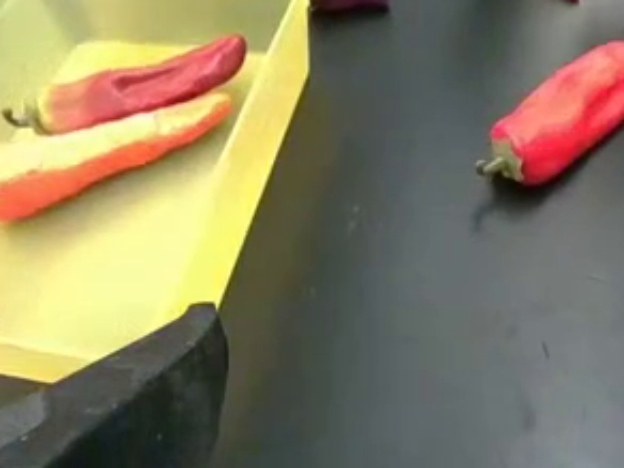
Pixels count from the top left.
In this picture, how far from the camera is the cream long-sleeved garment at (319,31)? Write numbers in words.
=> No cream long-sleeved garment in view.
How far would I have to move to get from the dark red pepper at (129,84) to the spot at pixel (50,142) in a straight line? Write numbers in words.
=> Fifty-five millimetres.
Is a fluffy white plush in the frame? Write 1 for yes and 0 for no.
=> 0
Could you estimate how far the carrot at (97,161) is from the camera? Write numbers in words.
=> Three hundred ninety-three millimetres.
